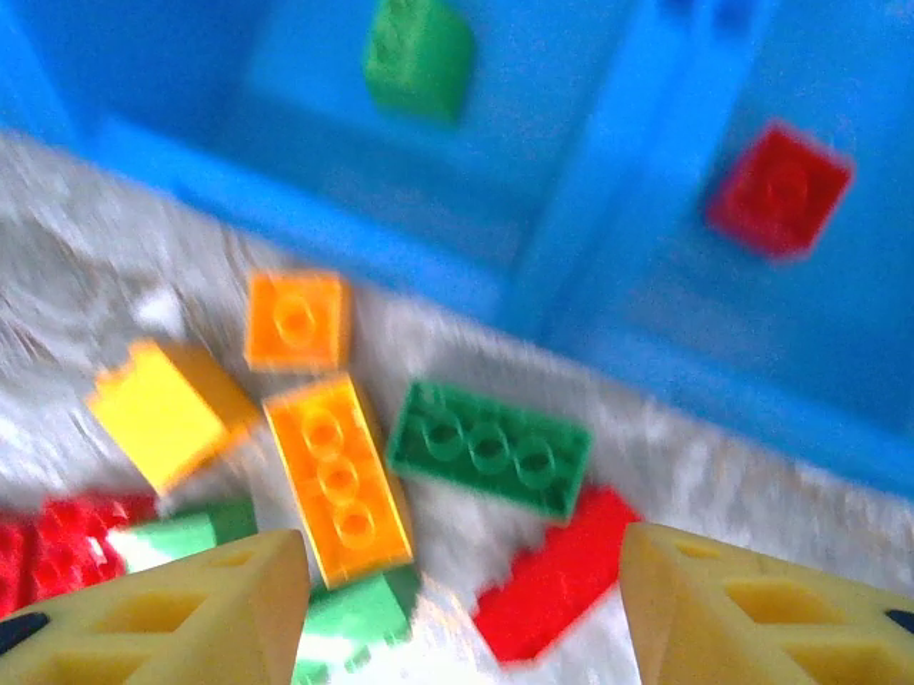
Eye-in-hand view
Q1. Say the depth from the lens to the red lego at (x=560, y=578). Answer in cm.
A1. 17.5 centimeters

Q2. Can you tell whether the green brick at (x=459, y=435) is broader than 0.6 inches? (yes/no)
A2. Yes

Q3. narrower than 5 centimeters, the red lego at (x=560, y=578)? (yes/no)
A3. Yes

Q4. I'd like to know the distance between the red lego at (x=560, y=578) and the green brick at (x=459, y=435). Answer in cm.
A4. 5.5 centimeters

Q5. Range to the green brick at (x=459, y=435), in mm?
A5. 188 millimeters

